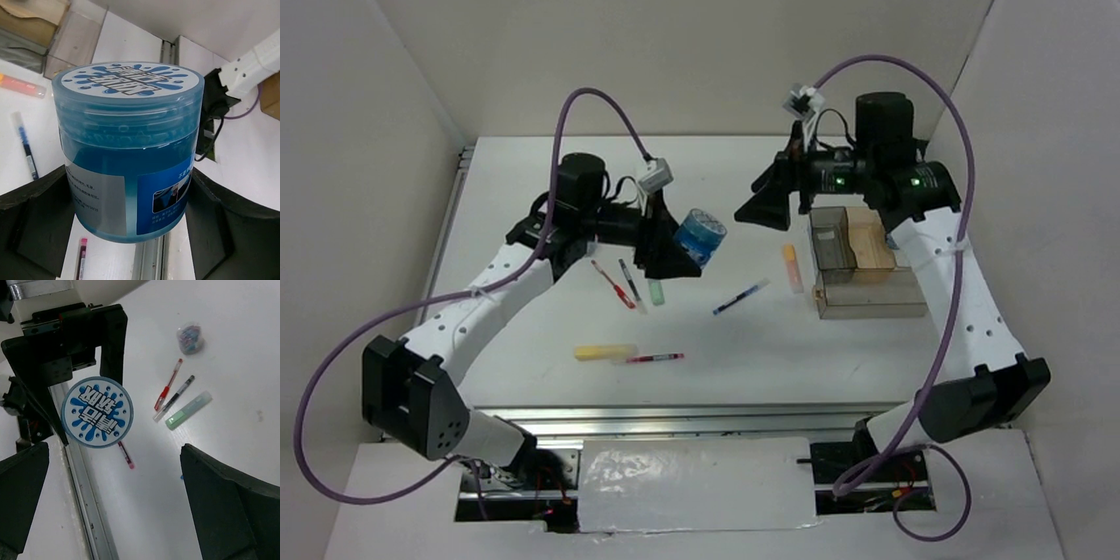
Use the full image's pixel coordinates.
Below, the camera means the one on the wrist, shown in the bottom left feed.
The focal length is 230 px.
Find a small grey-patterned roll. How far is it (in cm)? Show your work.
Location: (190, 338)
Edges: (186, 325), (194, 353)
Size in pixels = sqrt((194 - 186)^2 + (353 - 325)^2) = 29 px
Physical size ≈ 6.9 cm
Depth = focal length * physical size / size in pixels = 230 * 6.9 / 29 = 54.7 cm
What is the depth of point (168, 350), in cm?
60.4
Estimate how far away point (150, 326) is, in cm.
65.9
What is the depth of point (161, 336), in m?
0.630
